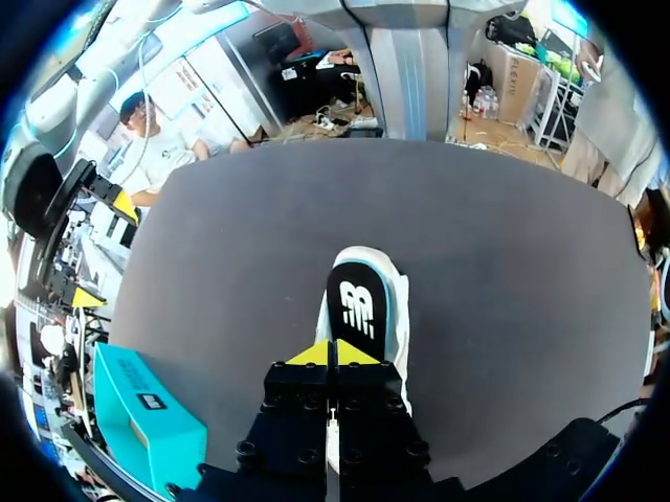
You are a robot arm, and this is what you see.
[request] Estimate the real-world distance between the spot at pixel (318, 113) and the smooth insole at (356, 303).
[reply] approximately 200.2 cm
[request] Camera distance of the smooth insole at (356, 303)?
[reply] approximately 19.9 cm
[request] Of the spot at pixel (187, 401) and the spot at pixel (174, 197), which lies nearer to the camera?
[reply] the spot at pixel (187, 401)
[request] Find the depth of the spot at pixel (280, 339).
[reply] approximately 30.6 cm
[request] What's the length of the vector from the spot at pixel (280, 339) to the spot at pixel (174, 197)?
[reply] approximately 62.9 cm
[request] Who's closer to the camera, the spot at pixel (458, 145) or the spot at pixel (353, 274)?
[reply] the spot at pixel (353, 274)
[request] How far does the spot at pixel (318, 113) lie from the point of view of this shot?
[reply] approximately 169.2 cm
